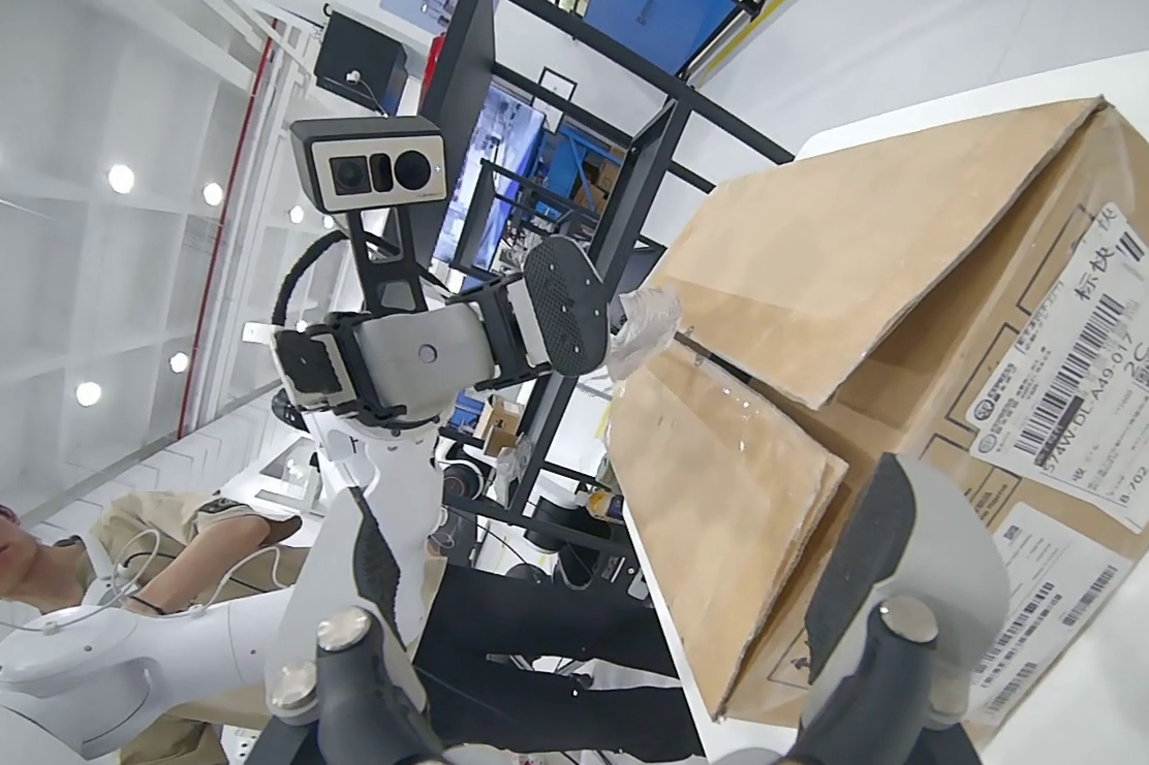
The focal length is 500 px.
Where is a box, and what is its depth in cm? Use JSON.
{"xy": [1005, 299], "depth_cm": 14.8}
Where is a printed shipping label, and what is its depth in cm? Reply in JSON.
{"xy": [1116, 382], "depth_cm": 17.0}
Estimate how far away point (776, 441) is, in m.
0.205
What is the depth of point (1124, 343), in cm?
16.4
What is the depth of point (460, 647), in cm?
88.1
